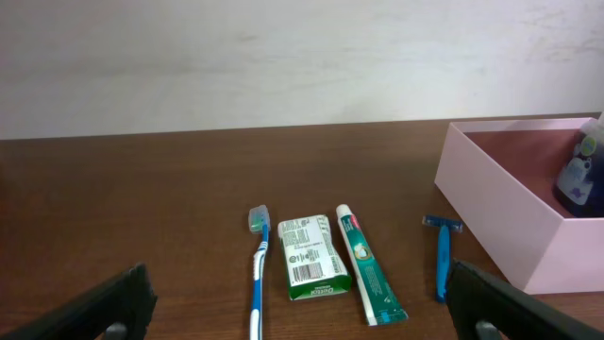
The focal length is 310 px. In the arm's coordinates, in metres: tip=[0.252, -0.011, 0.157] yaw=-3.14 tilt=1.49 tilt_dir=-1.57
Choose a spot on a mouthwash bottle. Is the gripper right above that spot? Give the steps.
Mouthwash bottle: at (579, 183)
Where the gripper would land: below the image
Offset right in the image ≈ 0.330 m
Offset up in the image ≈ 0.240 m
Image right, in the arm's axes = (cos(yaw), sin(yaw)) = (cos(-3.14), sin(-3.14)) = (-1.000, -0.002)
Image up, in the arm's axes = (-sin(yaw), cos(yaw)) = (0.002, -1.000)
Move = offset right × image right + offset up × image up = 0.330 × (-1.000, -0.002) + 0.240 × (0.002, -1.000) = (-0.330, -0.241) m
Target = tip + move = (0.252, -0.011) + (-0.330, -0.241) = (-0.078, -0.252) m
Distance to move = √((-0.330)² + (-0.241)²) = 0.409 m
Lined up (within 0.02 m)? 0.409 ≥ 0.02, so no
